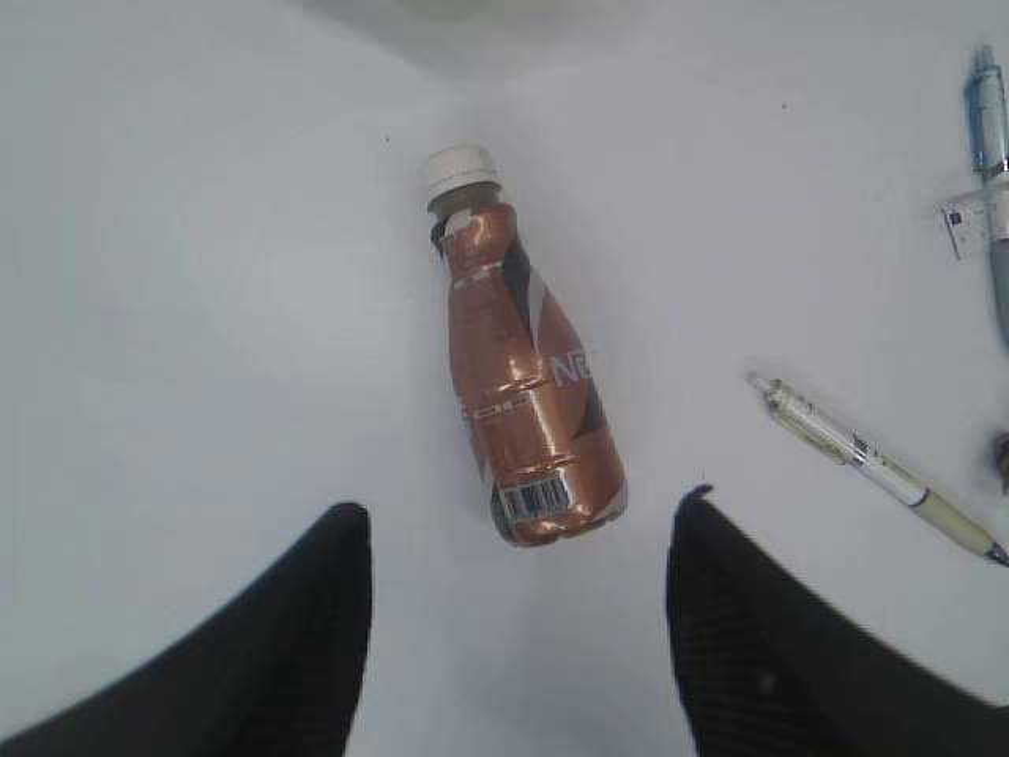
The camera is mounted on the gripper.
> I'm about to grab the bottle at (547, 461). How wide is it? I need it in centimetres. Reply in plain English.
For the bottle at (547, 461), the width is 5.0 cm.
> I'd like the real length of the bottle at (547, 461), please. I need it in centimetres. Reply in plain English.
The overall length of the bottle at (547, 461) works out to 16.2 cm.
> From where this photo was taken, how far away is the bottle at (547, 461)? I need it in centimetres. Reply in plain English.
The bottle at (547, 461) lies at roughly 29.7 cm from the camera.
